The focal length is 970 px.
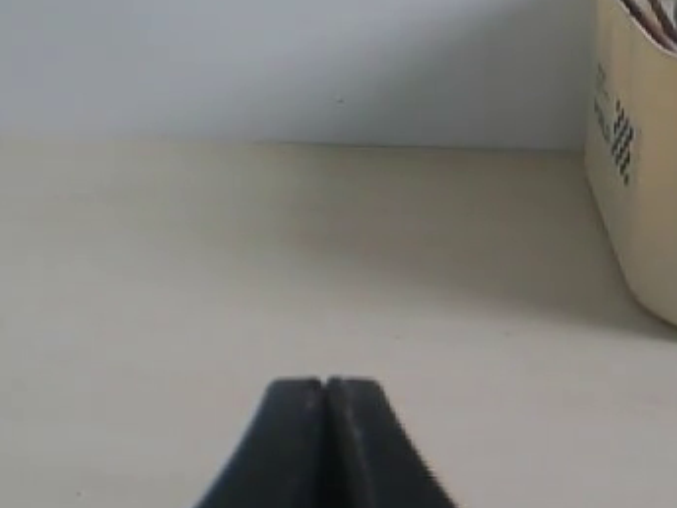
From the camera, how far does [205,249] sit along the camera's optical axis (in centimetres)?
55.1

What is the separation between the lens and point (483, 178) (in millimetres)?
636

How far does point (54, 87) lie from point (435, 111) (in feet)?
0.860

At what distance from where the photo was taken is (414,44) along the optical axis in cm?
63.0

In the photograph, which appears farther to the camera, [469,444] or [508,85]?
[508,85]

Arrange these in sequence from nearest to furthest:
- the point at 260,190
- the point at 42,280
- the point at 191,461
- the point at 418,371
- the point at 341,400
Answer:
the point at 341,400
the point at 191,461
the point at 418,371
the point at 42,280
the point at 260,190

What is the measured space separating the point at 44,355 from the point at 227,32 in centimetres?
26.3

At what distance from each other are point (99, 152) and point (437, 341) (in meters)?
0.296

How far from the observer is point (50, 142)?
669 millimetres

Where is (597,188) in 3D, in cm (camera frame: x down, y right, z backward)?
(-4.0, 15.8, -59.2)

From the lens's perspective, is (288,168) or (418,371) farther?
(288,168)

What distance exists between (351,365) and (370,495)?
0.375 m

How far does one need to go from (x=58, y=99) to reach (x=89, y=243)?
0.509 ft

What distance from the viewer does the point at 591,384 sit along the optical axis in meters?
0.456

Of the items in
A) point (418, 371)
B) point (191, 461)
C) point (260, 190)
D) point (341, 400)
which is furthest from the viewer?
point (260, 190)

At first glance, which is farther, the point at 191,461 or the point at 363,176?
the point at 363,176

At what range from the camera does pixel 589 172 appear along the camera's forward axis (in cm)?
61.5

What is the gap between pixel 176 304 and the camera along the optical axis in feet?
1.654

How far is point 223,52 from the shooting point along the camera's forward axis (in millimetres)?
638

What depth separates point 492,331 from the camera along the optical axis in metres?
0.489

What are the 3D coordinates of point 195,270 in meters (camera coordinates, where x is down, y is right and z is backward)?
(0.009, -0.078, -0.532)

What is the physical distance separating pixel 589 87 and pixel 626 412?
274mm

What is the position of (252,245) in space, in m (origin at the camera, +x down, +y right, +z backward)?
(-0.005, -0.049, -0.556)
